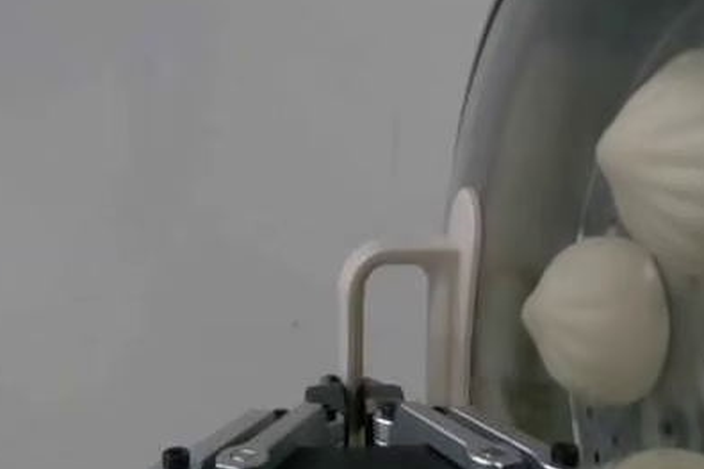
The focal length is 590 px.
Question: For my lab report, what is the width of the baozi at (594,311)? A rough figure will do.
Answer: Probably around 6 centimeters.

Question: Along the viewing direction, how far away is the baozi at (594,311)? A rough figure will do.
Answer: About 25 centimeters.

